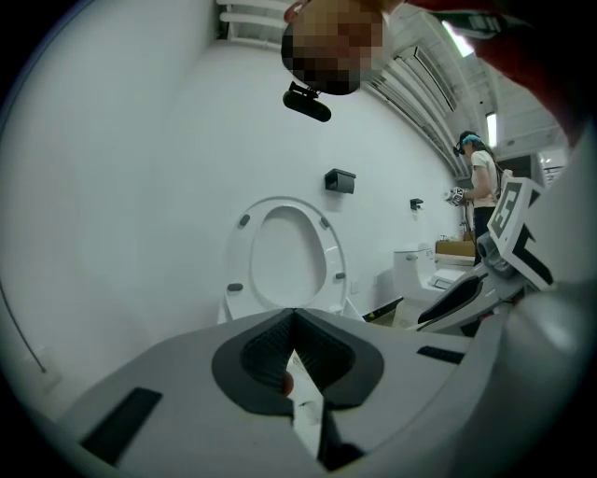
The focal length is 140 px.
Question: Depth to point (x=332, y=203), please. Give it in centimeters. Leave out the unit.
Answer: 85.8

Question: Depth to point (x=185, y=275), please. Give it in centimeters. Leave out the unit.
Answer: 54.4

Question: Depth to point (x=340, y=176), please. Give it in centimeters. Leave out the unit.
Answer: 75.8

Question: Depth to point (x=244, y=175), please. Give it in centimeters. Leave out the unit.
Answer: 65.7

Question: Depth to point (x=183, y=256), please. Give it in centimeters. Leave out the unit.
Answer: 54.4

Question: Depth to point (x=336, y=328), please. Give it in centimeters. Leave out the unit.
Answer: 7.4

